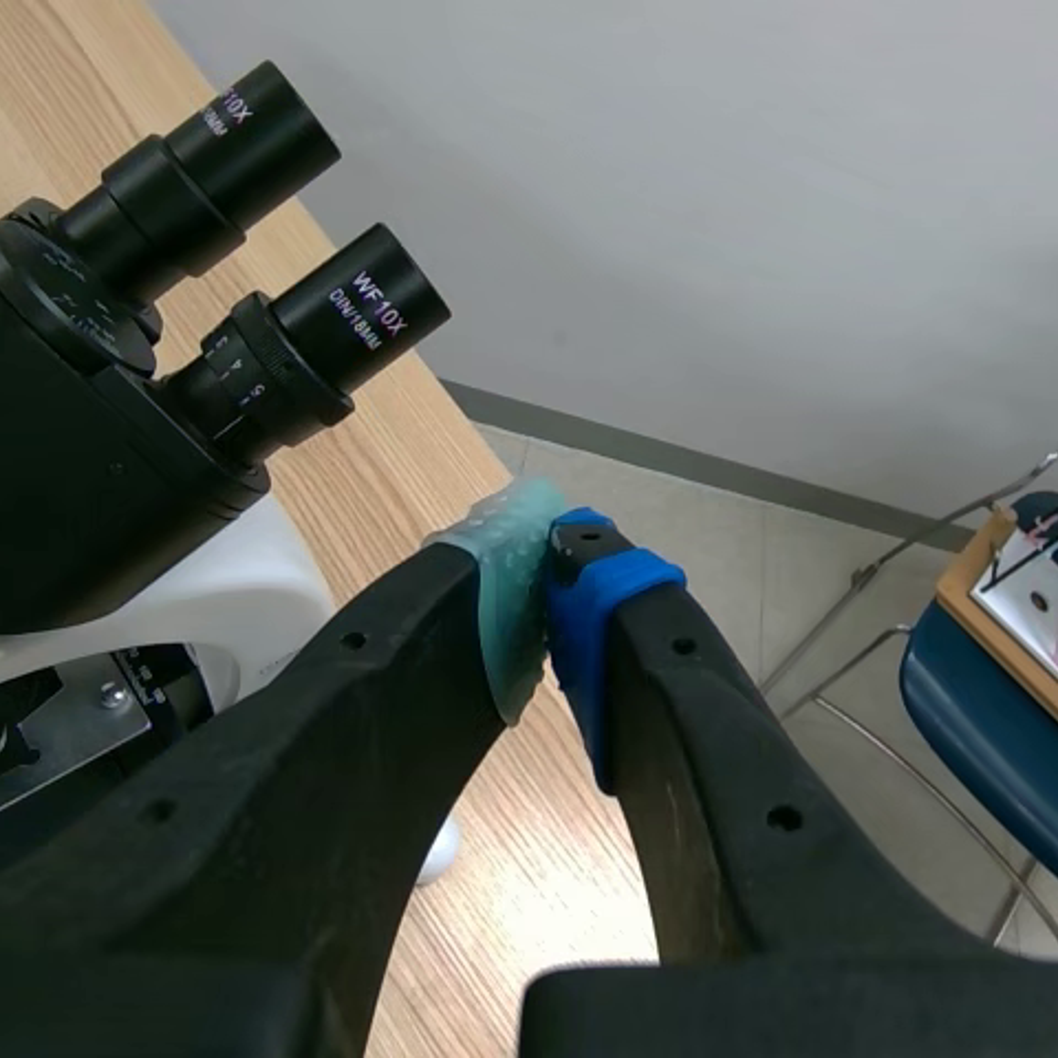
- camera-to-eyepiece at <179, 199> distance: 211 millimetres.
- the eyepiece at <179, 199> real-world length: 65 millimetres.
